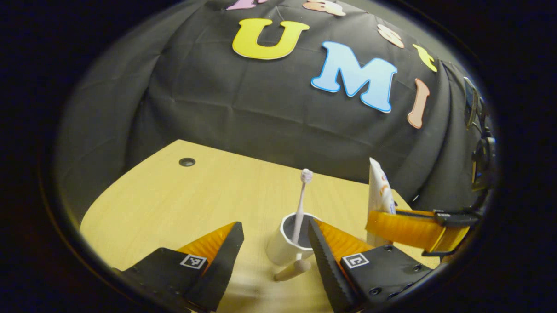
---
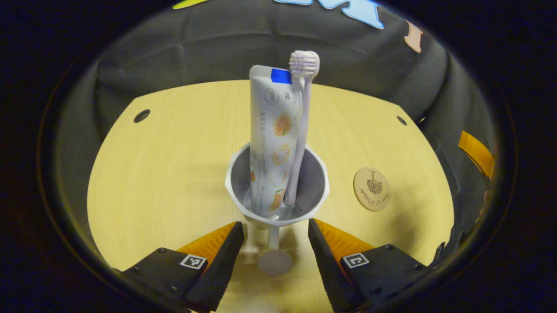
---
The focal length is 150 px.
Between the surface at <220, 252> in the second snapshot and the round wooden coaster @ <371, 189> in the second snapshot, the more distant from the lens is the round wooden coaster @ <371, 189> in the second snapshot.
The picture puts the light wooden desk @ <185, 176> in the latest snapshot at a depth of 21.8 cm.
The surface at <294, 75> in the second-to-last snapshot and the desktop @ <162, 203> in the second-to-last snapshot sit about 70.0 cm from each other.
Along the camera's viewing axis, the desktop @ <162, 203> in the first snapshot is 28.4 cm out.
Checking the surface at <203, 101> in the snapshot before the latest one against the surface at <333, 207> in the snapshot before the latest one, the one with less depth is the surface at <333, 207> in the snapshot before the latest one.
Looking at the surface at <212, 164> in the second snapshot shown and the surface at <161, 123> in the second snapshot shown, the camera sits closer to the surface at <212, 164> in the second snapshot shown.
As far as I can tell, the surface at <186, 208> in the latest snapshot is 18.6 cm from the camera.
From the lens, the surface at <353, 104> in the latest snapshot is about 44.7 cm away.
